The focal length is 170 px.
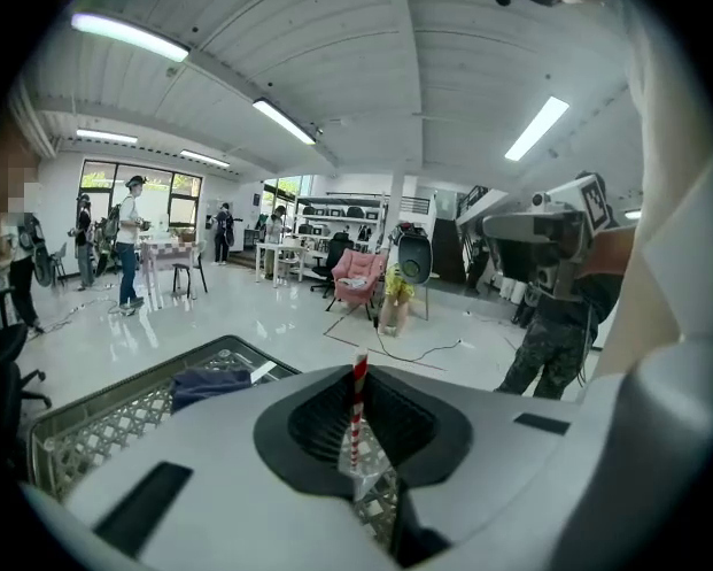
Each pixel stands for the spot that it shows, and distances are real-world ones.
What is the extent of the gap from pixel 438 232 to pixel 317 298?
6642 mm

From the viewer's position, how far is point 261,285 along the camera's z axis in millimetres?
3091

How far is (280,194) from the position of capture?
5.135 metres

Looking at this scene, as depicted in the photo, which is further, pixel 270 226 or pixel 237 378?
pixel 270 226

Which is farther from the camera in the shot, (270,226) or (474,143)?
(270,226)

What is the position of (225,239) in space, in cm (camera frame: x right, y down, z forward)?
(-362.2, -125.7, 406.1)

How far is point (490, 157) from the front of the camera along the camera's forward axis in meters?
2.157

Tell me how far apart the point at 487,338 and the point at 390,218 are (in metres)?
2.864

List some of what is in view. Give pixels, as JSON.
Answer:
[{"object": "red-and-white striped straw", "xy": [357, 413]}]

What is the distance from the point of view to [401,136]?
2.288 meters

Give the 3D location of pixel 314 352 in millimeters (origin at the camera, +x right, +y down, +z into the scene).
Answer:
(-403, 634, 1567)

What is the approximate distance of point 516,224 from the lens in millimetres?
145

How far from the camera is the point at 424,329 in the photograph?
2.279 meters

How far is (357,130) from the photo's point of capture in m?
2.306

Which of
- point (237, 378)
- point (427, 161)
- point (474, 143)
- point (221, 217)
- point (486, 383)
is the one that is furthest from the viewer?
point (221, 217)

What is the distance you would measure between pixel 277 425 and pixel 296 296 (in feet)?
9.668

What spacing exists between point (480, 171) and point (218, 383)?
4.499 meters

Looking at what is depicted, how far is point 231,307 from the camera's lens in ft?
6.812
